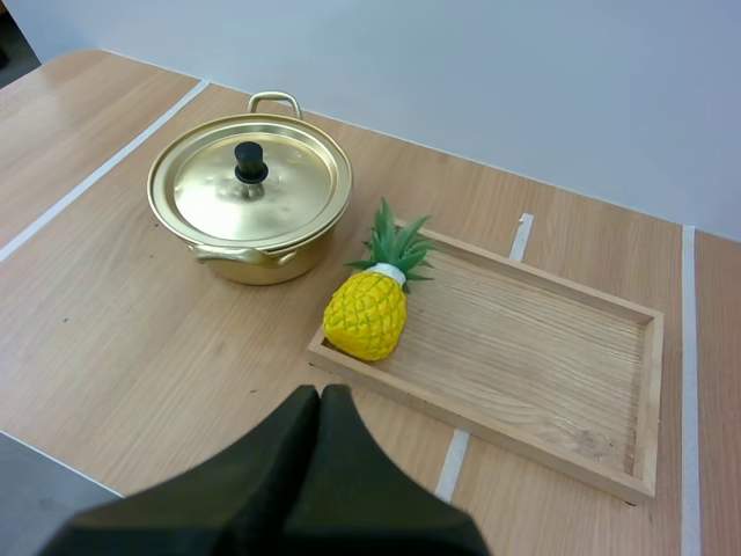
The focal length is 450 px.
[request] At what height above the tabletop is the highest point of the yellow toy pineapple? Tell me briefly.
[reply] Its top is 6.7 cm up.
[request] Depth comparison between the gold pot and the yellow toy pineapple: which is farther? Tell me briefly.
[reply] It's the gold pot.
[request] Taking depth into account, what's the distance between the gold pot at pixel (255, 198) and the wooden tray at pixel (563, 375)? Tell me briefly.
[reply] Close to 28.9 cm.
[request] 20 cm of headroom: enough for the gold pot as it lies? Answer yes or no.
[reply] yes
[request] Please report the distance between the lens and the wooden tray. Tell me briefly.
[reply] The camera is 36.2 cm from the wooden tray.
